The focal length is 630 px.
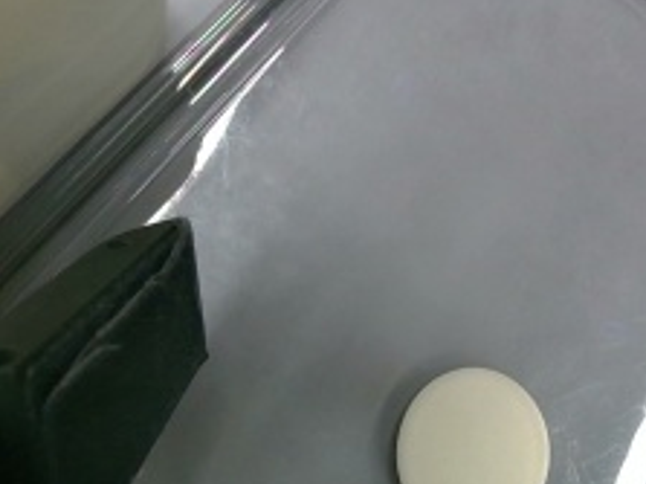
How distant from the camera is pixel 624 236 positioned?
0.157 m

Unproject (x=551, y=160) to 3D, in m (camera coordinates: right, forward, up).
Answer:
(0.060, 0.158, 0.021)

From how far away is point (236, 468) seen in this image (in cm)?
13.1

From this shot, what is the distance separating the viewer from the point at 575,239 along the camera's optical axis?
15.4 centimetres

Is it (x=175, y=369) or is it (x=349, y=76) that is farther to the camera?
(x=349, y=76)

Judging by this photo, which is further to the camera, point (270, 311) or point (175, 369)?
point (270, 311)

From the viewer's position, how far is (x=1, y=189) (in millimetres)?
123

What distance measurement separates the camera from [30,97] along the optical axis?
0.107 meters

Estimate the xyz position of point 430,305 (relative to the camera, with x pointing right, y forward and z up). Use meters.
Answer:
(0.025, 0.144, -0.015)

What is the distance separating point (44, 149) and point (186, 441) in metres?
0.062

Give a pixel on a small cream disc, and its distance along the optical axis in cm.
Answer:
(473, 453), 13.4 cm

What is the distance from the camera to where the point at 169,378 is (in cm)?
8.6

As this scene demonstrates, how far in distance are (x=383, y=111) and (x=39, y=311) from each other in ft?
0.333

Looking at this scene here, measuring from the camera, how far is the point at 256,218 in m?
0.142

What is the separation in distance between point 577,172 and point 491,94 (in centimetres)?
3.1

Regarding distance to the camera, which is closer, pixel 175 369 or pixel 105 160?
pixel 175 369

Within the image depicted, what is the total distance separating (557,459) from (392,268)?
58mm

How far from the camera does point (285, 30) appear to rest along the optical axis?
0.500 ft
